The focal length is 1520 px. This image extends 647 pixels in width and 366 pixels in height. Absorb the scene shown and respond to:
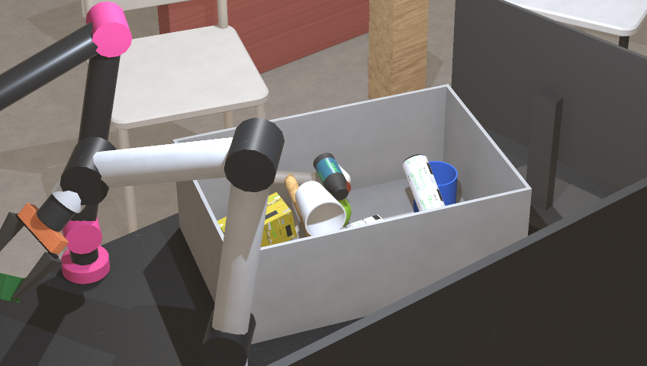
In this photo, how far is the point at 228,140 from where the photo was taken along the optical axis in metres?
2.48

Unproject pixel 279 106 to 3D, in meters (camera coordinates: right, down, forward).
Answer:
(-0.141, -0.247, 4.907)

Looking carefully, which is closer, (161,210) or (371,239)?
(371,239)

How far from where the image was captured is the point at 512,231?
2950 mm

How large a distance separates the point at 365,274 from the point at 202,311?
1.089 feet

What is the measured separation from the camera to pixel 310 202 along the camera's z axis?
293.1 centimetres

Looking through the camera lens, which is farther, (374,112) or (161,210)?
(161,210)

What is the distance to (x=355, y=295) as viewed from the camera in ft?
9.52

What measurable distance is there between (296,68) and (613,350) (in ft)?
7.54

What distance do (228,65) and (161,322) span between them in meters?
1.43

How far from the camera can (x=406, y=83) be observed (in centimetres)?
483.0

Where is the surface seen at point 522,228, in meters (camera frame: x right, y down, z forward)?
(0.386, 0.088, 2.954)

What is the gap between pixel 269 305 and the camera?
2.84 meters

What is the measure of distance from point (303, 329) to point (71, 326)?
446mm

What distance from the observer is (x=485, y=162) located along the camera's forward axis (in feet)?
10.11

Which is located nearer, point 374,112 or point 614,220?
point 614,220

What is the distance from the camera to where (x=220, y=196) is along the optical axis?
3.16 m
